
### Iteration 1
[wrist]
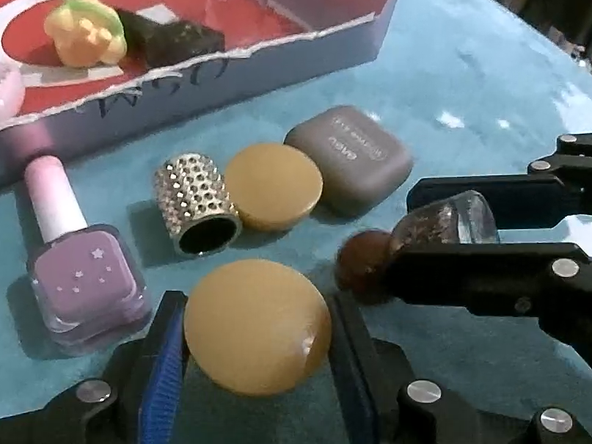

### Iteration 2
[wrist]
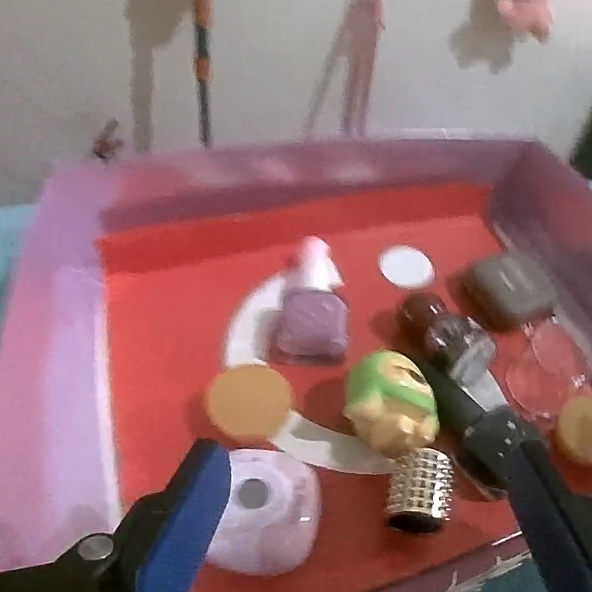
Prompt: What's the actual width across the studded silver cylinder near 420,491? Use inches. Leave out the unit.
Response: 1.0

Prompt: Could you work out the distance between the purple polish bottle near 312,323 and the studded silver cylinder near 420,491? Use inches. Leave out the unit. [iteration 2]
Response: 3.9

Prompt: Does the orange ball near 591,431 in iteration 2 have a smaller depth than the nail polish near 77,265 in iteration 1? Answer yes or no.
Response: No.

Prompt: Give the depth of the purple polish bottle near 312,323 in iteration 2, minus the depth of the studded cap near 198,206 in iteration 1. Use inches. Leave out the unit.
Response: 3.5

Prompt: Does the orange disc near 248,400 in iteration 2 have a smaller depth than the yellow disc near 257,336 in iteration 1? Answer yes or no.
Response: No.

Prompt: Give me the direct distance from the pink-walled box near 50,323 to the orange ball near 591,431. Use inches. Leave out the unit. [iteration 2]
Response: 10.4

